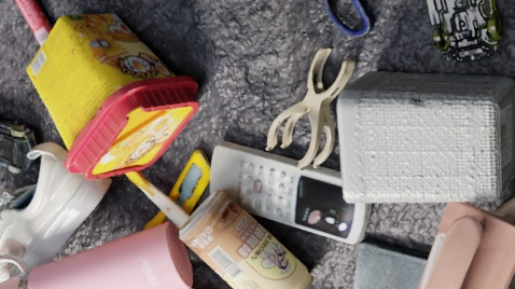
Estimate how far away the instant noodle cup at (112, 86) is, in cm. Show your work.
Edge pixels: (37, 49), (163, 154)
Real size: about 14.8 cm
Size in the image = sqrt((163 - 37)^2 + (154 - 49)^2) = 164 px
Focal length: about 990 px
Distance = focal length * real size / size in the image = 990 * 14.8 / 164 = 89.3 cm
